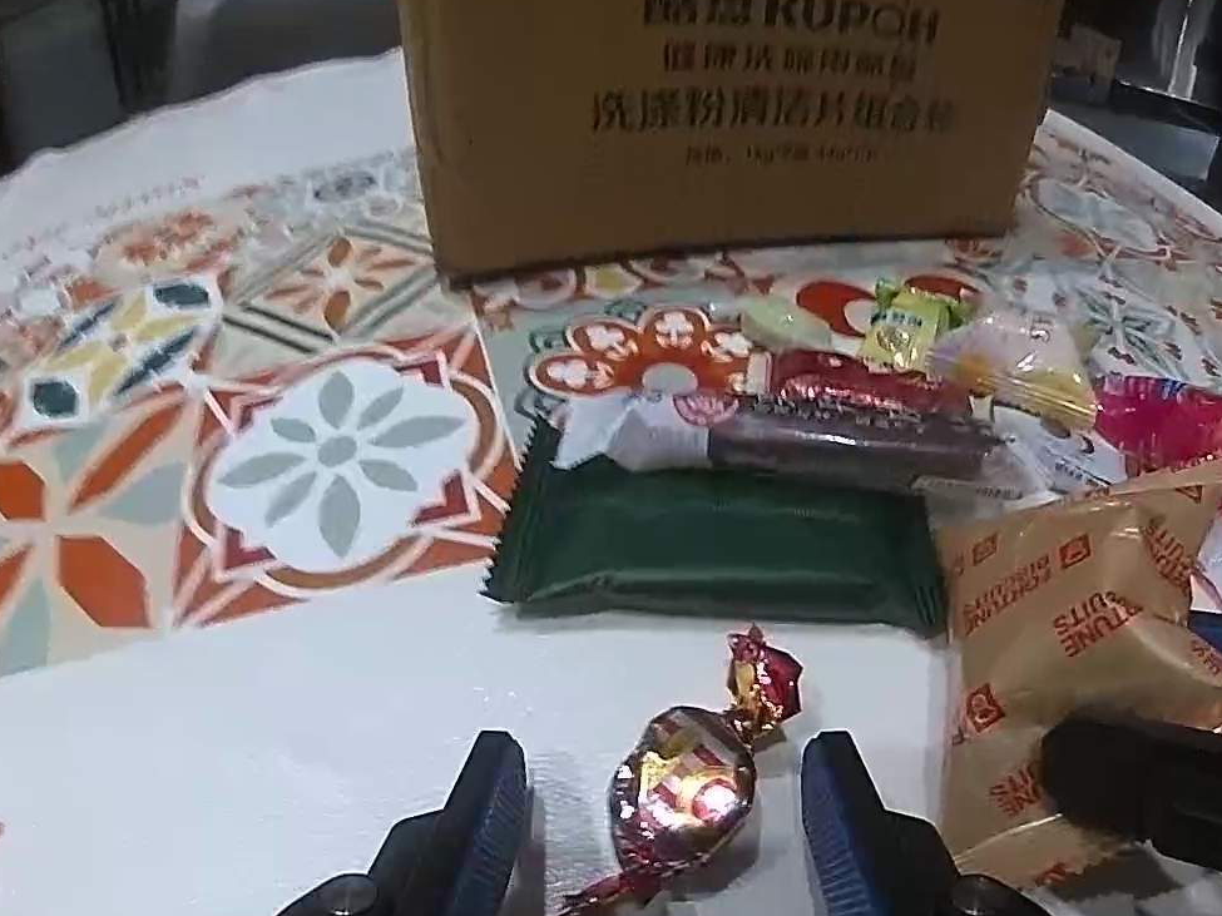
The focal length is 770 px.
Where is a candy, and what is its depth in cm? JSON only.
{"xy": [684, 787], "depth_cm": 11.4}
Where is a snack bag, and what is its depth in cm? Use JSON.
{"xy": [1067, 594], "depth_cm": 11.2}
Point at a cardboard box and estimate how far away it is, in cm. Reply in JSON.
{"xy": [671, 35], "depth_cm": 18.9}
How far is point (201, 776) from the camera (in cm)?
12.6
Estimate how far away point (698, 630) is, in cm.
15.3
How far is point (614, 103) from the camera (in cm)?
20.2
